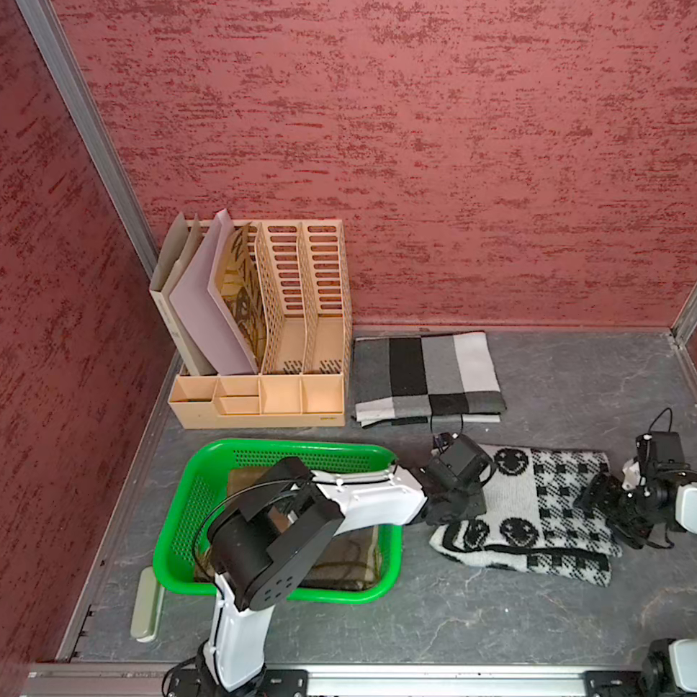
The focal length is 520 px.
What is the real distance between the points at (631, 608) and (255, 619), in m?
0.603
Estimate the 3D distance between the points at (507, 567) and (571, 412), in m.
0.376
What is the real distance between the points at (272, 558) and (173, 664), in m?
0.431
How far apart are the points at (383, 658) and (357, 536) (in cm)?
18.8
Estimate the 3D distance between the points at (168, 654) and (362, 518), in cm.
46.2
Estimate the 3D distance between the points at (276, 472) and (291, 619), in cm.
41.4
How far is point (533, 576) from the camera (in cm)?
86.7
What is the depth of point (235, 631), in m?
0.559
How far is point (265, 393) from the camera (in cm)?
104.9
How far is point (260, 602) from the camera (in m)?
0.497
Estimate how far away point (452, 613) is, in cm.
83.8
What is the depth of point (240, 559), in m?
0.501
